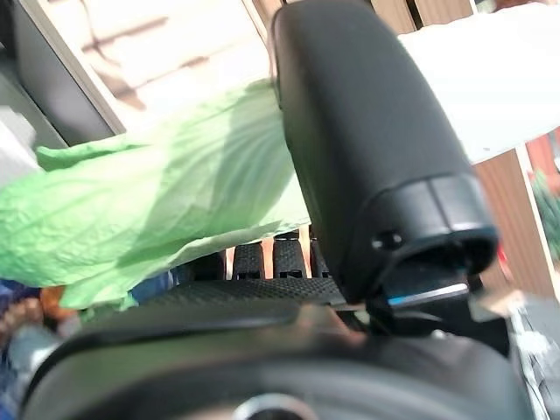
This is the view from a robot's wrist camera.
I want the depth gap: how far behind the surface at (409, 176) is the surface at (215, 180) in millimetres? ~63 millimeters
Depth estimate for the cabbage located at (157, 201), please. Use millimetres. ~111 millimeters
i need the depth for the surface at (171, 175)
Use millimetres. ~111 millimeters
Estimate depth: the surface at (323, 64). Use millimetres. ~64 millimeters
